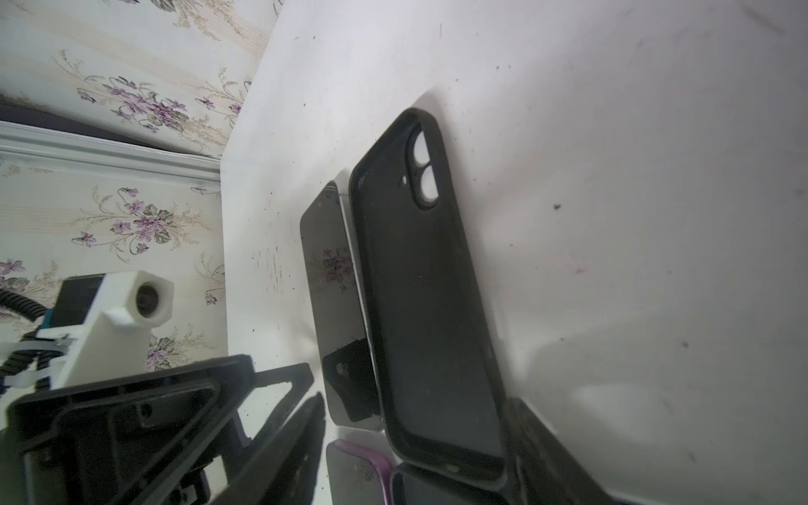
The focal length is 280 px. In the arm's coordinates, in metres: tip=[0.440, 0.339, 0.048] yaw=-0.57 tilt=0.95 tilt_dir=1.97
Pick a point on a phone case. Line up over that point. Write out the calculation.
Phone case: pixel (424, 306)
Where the gripper would land: (468, 381)
Error right in the image ≈ -0.026 m
Error up in the image ≈ 0.025 m
Image right, in the arm's axes = (cos(yaw), sin(yaw)) = (cos(-0.57), sin(-0.57)) = (0.842, -0.540)
Image up, in the arm's axes = (-sin(yaw), cos(yaw)) = (0.540, 0.842)
Move = error right × image right + error up × image up = -0.026 × (0.842, -0.540) + 0.025 × (0.540, 0.842) = (-0.008, 0.035) m
Goal = tip + move = (0.440, 0.339) + (-0.008, 0.035) = (0.432, 0.374) m
Distance to move = √((-0.008)² + 0.035²) = 0.036 m
Lined up before moving (within 0.02 m)? 0.036 ≥ 0.02, so no
